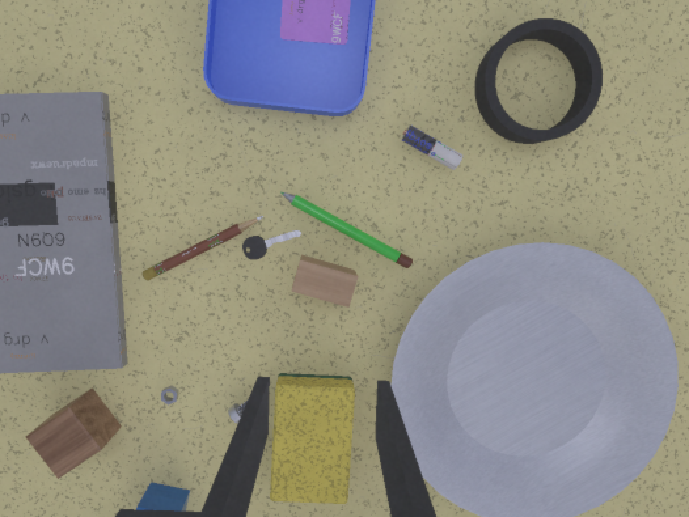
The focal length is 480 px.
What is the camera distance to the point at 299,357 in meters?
0.41

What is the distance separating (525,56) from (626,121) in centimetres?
10.1

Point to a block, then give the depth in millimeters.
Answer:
[325,280], 368 millimeters

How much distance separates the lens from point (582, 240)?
41.5 centimetres

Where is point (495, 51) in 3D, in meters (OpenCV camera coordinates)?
(0.116, -0.159, 0.368)

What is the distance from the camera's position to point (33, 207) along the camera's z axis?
1.214 ft

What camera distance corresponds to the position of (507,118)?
14.74 inches

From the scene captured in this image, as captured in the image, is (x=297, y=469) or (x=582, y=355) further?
(x=582, y=355)

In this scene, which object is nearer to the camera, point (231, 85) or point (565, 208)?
point (231, 85)

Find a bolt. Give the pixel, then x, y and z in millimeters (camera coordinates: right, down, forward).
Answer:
(236, 411), at (-91, 128, 399)

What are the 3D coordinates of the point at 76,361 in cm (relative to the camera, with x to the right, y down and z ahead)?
(-22.0, 8.5, 38.7)

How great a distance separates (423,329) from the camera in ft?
1.31

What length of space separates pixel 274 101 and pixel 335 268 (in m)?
0.14

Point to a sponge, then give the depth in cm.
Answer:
(312, 439), 39.0 cm

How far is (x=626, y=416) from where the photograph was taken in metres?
0.42

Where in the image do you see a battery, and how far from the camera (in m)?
(431, 147), 0.383 m

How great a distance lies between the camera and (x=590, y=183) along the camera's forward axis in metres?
0.41

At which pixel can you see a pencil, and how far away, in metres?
(198, 249), 0.386 metres

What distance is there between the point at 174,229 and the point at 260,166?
3.47 inches

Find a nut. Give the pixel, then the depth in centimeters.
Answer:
[167, 398], 40.5 centimeters

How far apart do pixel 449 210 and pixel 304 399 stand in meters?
0.20

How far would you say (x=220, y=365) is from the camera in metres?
0.41
